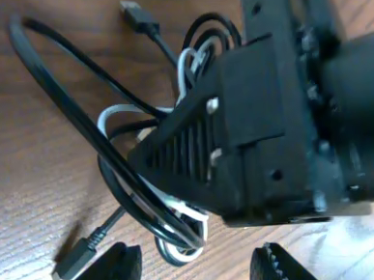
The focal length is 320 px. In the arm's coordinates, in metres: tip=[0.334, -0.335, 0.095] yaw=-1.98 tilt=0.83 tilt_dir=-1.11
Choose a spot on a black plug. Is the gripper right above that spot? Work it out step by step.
Black plug: at (75, 260)
Where the gripper would land: (92, 229)
Gap right in the image ≈ -0.008 m
Gap up in the image ≈ -0.016 m
Image right, in the arm's axes = (cos(yaw), sin(yaw)) = (cos(-1.98), sin(-1.98)) = (-0.398, -0.917)
Image up, in the arm's axes = (-sin(yaw), cos(yaw)) = (0.917, -0.398)
Move = gap right × image right + gap up × image up = -0.008 × (-0.398, -0.917) + (-0.016) × (0.917, -0.398) = (-0.011, 0.014) m
New position = tip + move = (0.334, -0.335) + (-0.011, 0.014) = (0.323, -0.321) m
Length of the move = √((-0.011)² + 0.014²) = 0.018 m
Lined up (within 0.02 m)? 0.018 < 0.02, so yes
